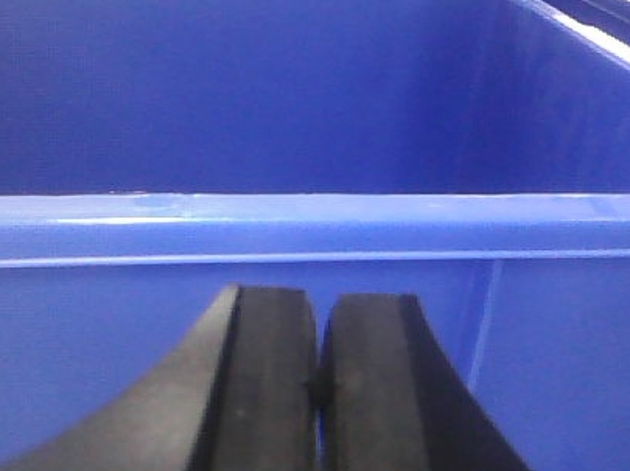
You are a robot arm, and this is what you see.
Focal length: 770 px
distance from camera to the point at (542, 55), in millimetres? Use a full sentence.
The z-distance from the camera to the point at (542, 55) is 476 millimetres.
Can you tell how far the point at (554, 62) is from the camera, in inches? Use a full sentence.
The depth of the point at (554, 62) is 18.2 inches.
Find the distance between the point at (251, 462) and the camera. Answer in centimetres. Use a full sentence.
From the lens, the point at (251, 462) is about 8.1 centimetres away.
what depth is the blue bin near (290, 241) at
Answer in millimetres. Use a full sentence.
The camera sees the blue bin near (290, 241) at a depth of 229 millimetres.
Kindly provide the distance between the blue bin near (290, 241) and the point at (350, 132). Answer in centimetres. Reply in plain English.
Straight-line distance, the blue bin near (290, 241) to the point at (350, 132): 35.1 centimetres.
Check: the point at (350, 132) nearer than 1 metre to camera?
Yep.
